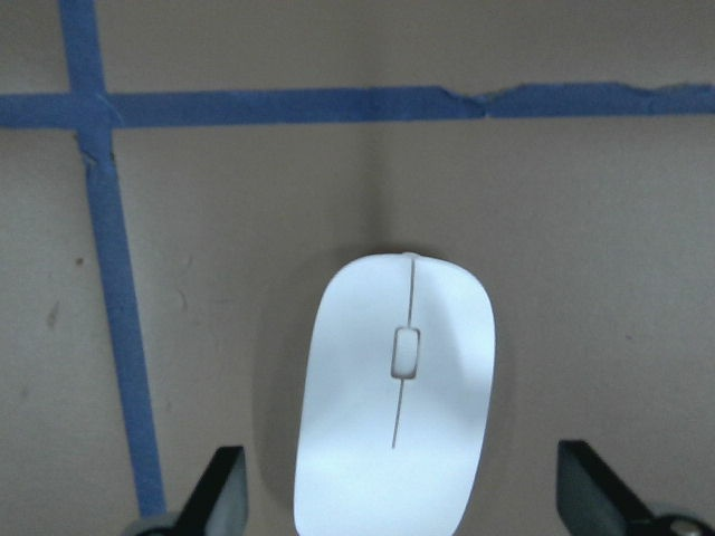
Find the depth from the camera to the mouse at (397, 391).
16.1 centimetres.
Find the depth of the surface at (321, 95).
15.1 centimetres.
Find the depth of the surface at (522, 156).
15.8 centimetres.
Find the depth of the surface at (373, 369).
15.9 centimetres.
